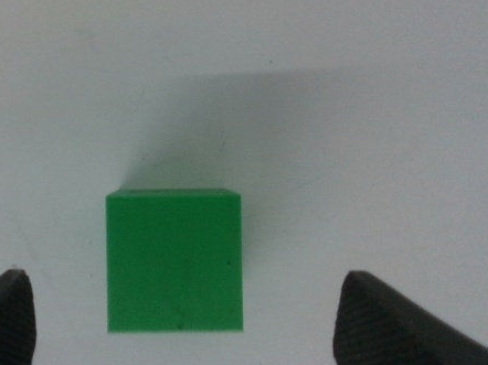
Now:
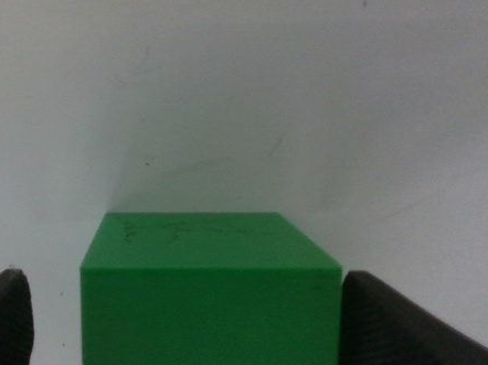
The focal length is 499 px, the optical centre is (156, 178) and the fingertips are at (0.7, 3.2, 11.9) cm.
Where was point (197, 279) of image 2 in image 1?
[167, 207]
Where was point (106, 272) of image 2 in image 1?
[119, 199]
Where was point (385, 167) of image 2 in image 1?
[290, 158]
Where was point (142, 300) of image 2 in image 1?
[138, 218]
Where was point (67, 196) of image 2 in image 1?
[95, 179]
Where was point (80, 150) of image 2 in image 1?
[102, 151]
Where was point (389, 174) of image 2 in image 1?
[293, 163]
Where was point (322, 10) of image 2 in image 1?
[246, 66]
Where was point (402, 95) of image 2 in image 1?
[297, 115]
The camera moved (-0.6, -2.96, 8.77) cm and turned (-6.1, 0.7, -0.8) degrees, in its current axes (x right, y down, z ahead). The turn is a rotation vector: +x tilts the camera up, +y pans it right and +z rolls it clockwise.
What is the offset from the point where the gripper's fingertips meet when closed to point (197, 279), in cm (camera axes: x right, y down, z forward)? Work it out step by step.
In image 1: (167, 207)
Lens distortion: small
Without the rotation = (167, 207) rotated by (6.1, -0.7, 0.8) degrees = (161, 154)
Disparity in y = 154 - 279 = -125 px
Pixels from centre = 154 - 178 = -24 px
Depth = (focal length · move down - pixels from centre · move ahead) / disparity = (499 · (-2.96) - (-24) · 8.77) / (-125) = (-1477.04 - (-210.48)) / (-125) = -1266.56 / (-125) = 10.1 cm
Right of the camera = (x - centre x) · depth / focal length = (197 - 156) · 10.1 / 499 = 0.8 cm
Down from the camera = (y - centre y) · depth / focal length = (279 - 178) · 10.1 / 499 = 2.0 cm
Offset = (right, down, depth) - fingertips = (0.8, 2.0, 10.1) - (0.7, 3.2, 11.9) = (0.1, -1.2, -1.8) cm
Between the fingers? maybe
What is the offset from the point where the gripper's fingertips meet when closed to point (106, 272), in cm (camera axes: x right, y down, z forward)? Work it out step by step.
In image 1: (119, 199)
Lens distortion: small
Without the rotation = (119, 199) rotated by (6.1, -0.7, 0.8) degrees = (113, 145)
Disparity in y = 145 - 272 = -127 px
Pixels from centre = 145 - 178 = -33 px
Depth = (focal length · move down - pixels from centre · move ahead) / disparity = (499 · (-2.96) - (-33) · 8.77) / (-127) = (-1477.04 - (-289.41)) / (-127) = -1187.63 / (-127) = 9.4 cm
Right of the camera = (x - centre x) · depth / focal length = (106 - 156) · 9.4 / 499 = -0.9 cm
Down from the camera = (y - centre y) · depth / focal length = (272 - 178) · 9.4 / 499 = 1.8 cm
Offset = (right, down, depth) - fingertips = (-0.9, 1.8, 9.4) - (0.7, 3.2, 11.9) = (-1.6, -1.4, -2.5) cm
Between the fingers? no
